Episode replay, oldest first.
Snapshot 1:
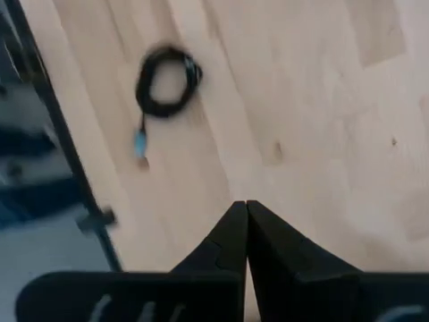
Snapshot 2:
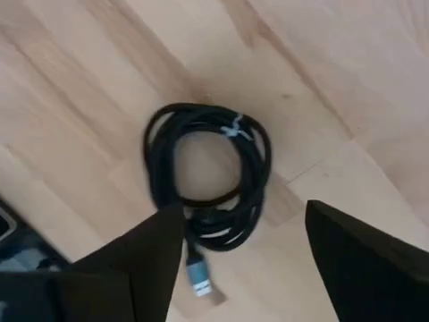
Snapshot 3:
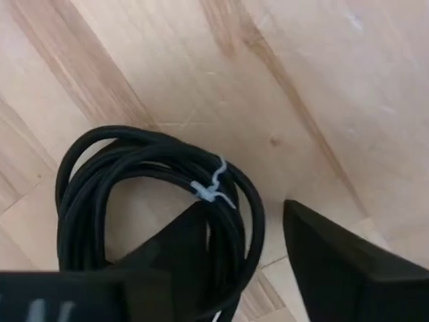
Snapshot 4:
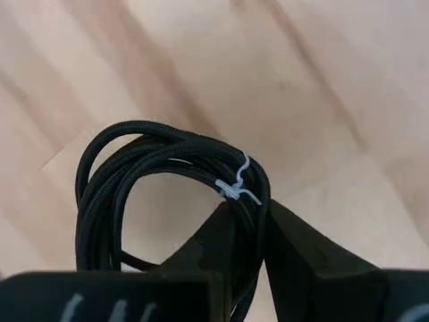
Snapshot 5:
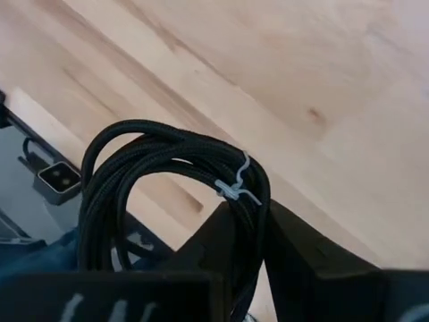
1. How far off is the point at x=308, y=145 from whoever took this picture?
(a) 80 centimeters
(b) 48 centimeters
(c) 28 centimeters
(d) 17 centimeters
c
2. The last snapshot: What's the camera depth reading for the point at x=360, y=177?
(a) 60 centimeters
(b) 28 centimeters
b
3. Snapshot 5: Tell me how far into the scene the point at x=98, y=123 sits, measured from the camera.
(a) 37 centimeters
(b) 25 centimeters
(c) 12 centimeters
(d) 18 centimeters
a
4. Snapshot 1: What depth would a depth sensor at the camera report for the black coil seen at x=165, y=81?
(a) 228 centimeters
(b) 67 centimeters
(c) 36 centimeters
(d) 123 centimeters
c
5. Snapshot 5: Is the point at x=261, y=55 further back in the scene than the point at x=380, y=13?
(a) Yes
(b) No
a
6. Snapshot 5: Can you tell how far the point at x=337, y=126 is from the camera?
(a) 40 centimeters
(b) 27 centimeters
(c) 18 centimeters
b
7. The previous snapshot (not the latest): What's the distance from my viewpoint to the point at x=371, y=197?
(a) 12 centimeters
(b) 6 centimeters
a
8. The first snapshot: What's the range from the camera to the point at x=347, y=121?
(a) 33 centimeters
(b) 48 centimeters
a
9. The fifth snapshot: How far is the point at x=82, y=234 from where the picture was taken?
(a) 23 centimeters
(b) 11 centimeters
b
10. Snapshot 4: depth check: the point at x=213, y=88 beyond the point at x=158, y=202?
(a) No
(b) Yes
a
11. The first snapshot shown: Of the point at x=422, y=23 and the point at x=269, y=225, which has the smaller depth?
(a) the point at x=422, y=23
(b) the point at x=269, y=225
b
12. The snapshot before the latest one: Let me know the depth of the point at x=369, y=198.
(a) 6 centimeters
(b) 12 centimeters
b
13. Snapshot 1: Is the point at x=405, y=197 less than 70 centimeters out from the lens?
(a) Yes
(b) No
a
